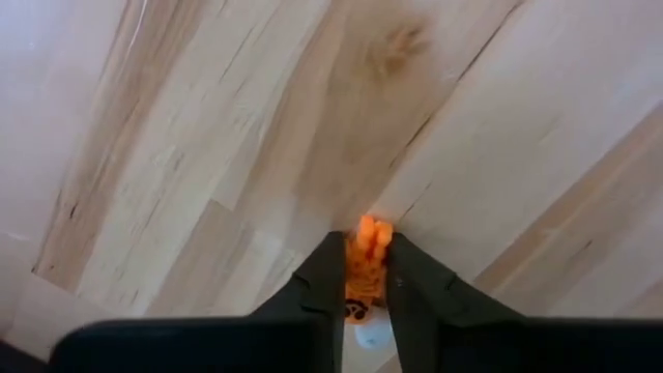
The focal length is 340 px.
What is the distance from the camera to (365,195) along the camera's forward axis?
10.2cm

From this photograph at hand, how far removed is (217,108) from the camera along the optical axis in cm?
9.6

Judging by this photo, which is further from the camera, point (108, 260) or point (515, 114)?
point (108, 260)

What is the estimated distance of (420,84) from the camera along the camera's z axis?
88 millimetres

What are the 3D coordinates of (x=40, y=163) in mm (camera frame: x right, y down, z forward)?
(-95, -9, 108)

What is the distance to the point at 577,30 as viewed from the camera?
0.080m

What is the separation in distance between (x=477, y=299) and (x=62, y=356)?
64 mm

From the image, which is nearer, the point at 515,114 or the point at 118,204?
the point at 515,114

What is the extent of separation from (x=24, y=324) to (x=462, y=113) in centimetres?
18.7

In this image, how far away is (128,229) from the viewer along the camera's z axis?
0.377 ft

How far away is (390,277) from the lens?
0.091 metres

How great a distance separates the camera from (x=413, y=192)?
0.330ft

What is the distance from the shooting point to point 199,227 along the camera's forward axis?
0.367 ft

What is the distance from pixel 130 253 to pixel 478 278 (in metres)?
0.121

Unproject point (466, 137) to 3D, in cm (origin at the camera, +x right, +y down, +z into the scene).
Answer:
(3.7, -1.4, 9.3)
